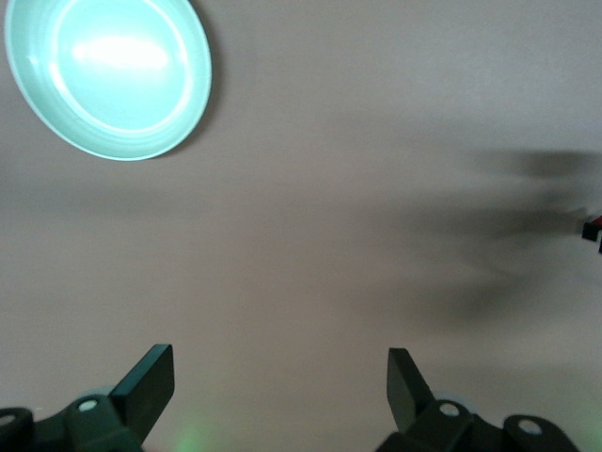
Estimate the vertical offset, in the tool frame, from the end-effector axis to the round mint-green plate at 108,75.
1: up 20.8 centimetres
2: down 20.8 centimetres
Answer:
1: up 20.8 centimetres
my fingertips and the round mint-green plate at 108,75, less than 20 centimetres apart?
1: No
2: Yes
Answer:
1: No
